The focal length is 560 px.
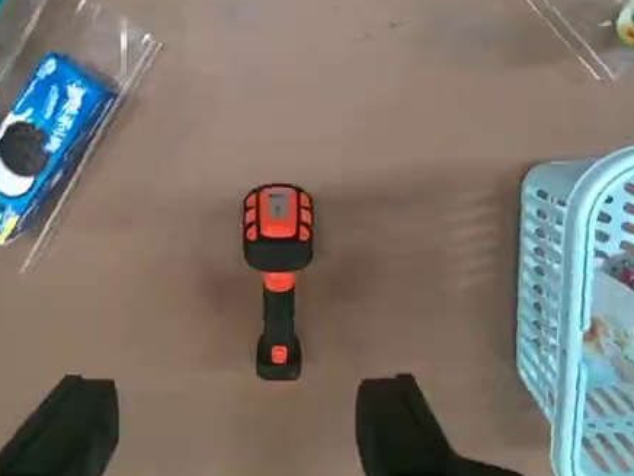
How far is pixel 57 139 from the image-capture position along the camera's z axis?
1.605 feet

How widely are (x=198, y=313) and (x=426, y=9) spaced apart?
0.407 meters

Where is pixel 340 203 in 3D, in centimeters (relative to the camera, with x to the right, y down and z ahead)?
(2.5, -3.8, 61.4)

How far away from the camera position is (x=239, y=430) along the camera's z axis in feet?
2.231

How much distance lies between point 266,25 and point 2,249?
14.91 inches

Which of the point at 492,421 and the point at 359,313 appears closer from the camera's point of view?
the point at 359,313

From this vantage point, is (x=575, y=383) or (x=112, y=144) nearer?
(x=575, y=383)

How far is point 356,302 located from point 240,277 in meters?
0.134

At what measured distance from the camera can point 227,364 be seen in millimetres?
656

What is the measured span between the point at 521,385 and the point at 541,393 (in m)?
0.089

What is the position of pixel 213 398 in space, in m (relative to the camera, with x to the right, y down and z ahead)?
(-0.124, 0.188, 0.666)

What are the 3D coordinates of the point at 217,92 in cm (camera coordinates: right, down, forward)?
(-10.4, -15.1, 57.2)

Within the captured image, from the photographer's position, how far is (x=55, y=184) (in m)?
0.546

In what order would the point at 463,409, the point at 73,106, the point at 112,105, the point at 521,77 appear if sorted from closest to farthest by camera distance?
the point at 73,106 → the point at 112,105 → the point at 521,77 → the point at 463,409

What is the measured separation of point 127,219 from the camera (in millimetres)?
601

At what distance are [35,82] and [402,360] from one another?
486 mm

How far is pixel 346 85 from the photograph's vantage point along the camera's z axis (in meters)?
0.581

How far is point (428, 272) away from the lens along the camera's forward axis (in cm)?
64.2

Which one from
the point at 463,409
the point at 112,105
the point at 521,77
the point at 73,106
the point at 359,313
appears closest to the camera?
the point at 73,106

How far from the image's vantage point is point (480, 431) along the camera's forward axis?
0.701 meters

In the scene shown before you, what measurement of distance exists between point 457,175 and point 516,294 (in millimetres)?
157

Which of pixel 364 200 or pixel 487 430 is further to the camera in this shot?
pixel 487 430

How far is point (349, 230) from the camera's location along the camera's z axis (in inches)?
24.51
